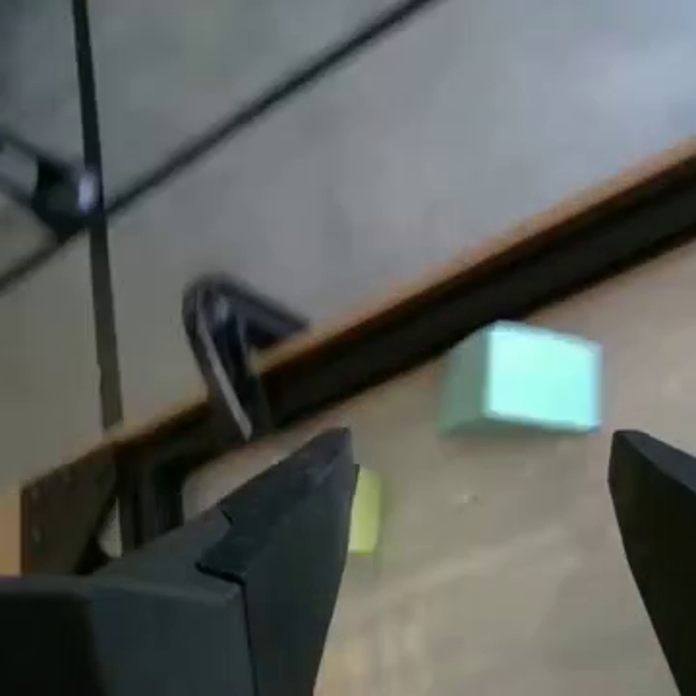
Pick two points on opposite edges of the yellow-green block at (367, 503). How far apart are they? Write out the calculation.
Real size ~ 3.0 cm
Edge pixels: (363, 554), (370, 472)
Size in the image = sqrt((370 - 363)**2 + (554 - 472)**2) = 82 px
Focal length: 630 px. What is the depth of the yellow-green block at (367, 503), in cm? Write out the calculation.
Distance from the camera = focal length * real size / size in the image = 630 * 3.0 / 82 = 23.0 cm
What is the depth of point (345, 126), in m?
1.472
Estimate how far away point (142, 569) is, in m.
0.062
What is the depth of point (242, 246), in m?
1.499
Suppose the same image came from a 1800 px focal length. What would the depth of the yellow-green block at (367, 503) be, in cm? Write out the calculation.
Distance from the camera = focal length * real size / size in the image = 1800 * 3.0 / 82 = 65.9 cm
